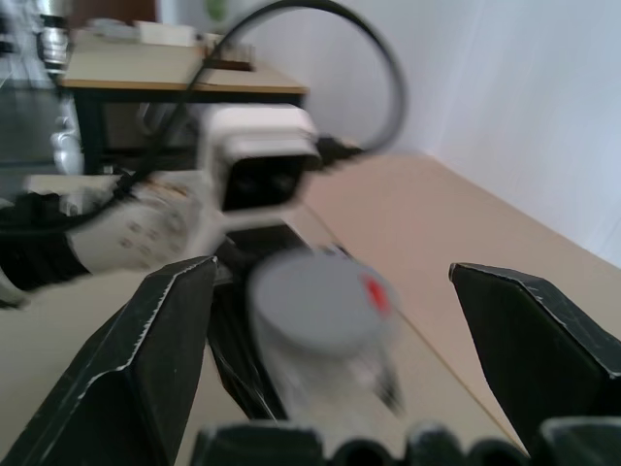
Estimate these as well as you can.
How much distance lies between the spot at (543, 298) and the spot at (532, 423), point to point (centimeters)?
about 2.4cm
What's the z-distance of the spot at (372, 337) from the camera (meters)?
about 0.111m
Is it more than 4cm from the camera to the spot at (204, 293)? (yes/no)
yes
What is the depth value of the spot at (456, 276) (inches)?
about 3.9in
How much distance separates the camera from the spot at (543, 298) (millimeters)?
about 71mm
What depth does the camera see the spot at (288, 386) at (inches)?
about 4.6in
